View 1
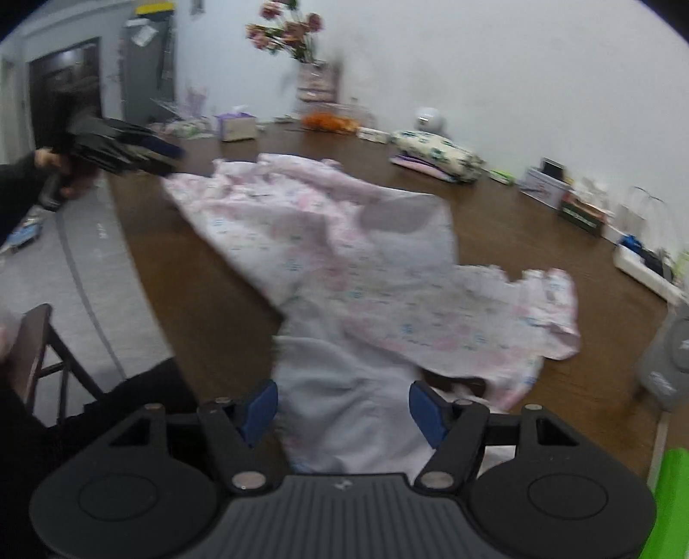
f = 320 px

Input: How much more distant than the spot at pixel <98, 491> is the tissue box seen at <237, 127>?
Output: About 699 millimeters.
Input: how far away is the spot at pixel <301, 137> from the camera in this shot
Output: About 774 millimeters.
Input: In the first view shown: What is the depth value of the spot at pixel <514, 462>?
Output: About 57 millimeters.
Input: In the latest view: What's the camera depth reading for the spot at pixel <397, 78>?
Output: About 762 millimeters.
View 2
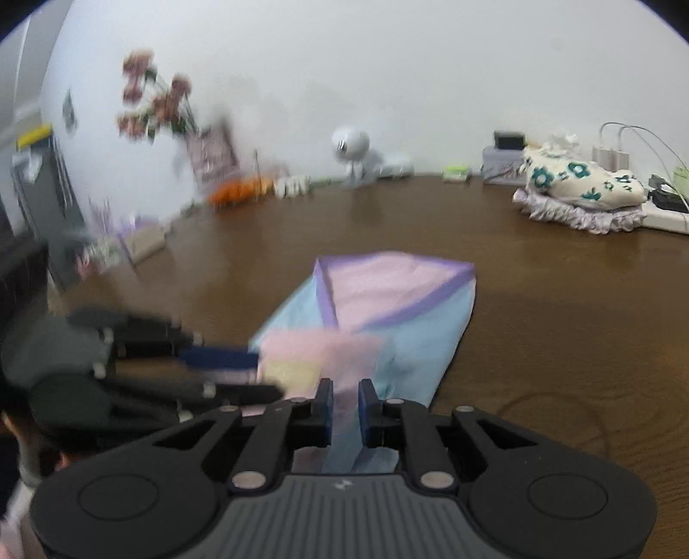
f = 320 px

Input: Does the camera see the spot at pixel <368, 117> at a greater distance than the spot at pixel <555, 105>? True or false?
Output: True.
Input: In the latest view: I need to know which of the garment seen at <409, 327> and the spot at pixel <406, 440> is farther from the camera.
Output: The garment seen at <409, 327>.
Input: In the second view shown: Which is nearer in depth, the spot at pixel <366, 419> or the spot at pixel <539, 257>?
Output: The spot at pixel <366, 419>.
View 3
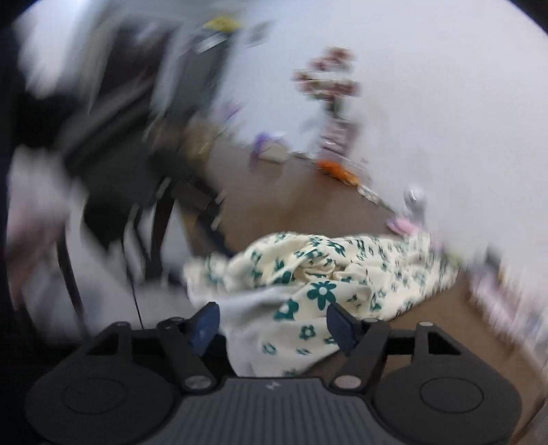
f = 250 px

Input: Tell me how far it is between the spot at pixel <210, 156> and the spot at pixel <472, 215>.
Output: About 835 millimeters.
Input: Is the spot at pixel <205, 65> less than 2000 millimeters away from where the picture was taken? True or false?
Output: False.
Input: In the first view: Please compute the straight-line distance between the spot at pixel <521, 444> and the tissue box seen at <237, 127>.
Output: About 920 millimeters.
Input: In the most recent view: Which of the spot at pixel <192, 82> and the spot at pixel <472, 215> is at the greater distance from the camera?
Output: The spot at pixel <192, 82>.
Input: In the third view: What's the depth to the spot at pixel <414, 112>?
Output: About 771 millimeters.
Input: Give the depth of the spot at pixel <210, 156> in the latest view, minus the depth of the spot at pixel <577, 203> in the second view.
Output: 381 millimeters.
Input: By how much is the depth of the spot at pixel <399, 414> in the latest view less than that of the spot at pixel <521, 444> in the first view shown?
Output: 23 millimeters.
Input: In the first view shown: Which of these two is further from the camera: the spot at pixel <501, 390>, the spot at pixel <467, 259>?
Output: The spot at pixel <467, 259>.
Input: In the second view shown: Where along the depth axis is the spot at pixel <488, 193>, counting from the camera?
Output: About 441 millimeters.
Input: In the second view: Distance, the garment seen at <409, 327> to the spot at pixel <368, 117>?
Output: About 606 millimeters.
